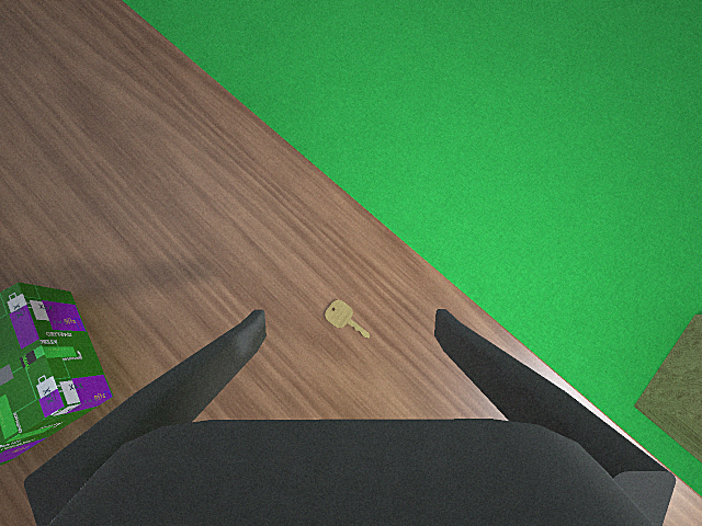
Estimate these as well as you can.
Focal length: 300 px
(1) what depth is the surface at (517, 180) at
Tell me briefly.
Solution: Looks like 116.3 cm.
(2) How much extra distance from the camera does the surface at (241, 65) have compared with the box at (44, 367)? Tell me briefly.
Solution: Estimated 104.8 cm.
(3) Which is further off, the surface at (382, 269) or the surface at (320, 47)? Tell me briefly.
Solution: The surface at (320, 47) is further.
(4) Does the gap between the lens and the key at (342, 317) exceed 80 cm?
Solution: no
